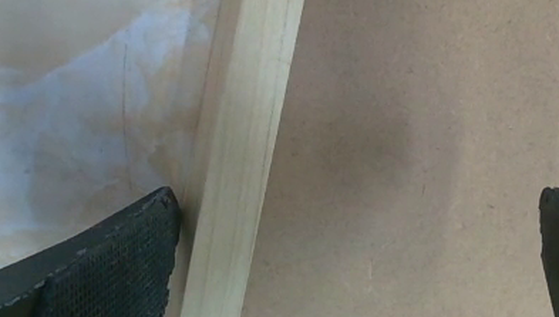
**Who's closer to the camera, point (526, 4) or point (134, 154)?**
Point (134, 154).

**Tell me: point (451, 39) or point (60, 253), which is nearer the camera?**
Point (60, 253).

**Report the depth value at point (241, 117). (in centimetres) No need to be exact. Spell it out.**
Fifteen centimetres.

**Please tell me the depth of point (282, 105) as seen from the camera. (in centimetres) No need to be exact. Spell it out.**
Fifteen centimetres.

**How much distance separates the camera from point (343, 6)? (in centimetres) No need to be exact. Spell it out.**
Sixteen centimetres.

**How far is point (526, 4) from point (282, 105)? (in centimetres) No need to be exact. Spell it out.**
Nine centimetres.

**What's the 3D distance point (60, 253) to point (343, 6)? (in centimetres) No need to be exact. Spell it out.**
Nine centimetres.

